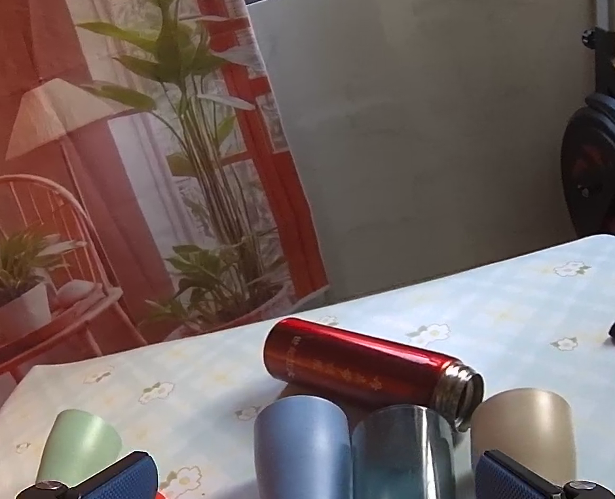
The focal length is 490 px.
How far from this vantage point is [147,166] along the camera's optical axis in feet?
3.20

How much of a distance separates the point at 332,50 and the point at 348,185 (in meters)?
0.40

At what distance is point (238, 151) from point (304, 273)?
34.8cm

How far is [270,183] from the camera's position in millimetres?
1127

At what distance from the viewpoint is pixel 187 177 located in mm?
1025

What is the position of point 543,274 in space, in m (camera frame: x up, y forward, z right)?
(-0.020, 0.503, 0.265)

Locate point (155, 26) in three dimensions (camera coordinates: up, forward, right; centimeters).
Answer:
(48.1, 91.8, -31.5)

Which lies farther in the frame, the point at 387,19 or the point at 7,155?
the point at 387,19

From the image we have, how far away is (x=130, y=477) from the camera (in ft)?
0.35

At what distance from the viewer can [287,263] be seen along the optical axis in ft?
3.88

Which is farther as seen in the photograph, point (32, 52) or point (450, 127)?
point (450, 127)

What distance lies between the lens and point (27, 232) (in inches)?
33.67

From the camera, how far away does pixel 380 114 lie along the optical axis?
135.2cm

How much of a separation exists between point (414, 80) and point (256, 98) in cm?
49.5

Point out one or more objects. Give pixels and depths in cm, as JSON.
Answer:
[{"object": "blue cup", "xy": [304, 479], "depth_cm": 26.9}, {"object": "flask", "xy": [366, 371], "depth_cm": 35.7}]

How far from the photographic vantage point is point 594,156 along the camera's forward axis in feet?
3.52

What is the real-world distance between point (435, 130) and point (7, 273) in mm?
1158

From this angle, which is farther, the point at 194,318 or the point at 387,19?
the point at 387,19
